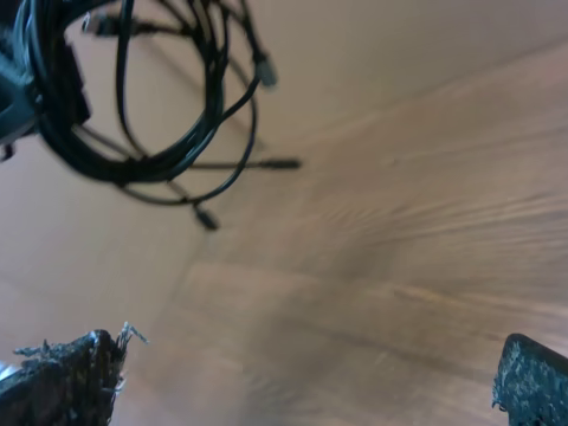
Of the spot at (533, 406) and the spot at (73, 279), which sits deeper in the scene? Tell me briefly. -> The spot at (73, 279) is farther.
depth from camera for the spot at (69, 379)
Tell me briefly. -> Depth: 7.6 centimetres.
Tell me the distance from the viewpoint to the spot at (206, 19). Tell me briefly. -> The spot at (206, 19) sits about 21.7 centimetres away.
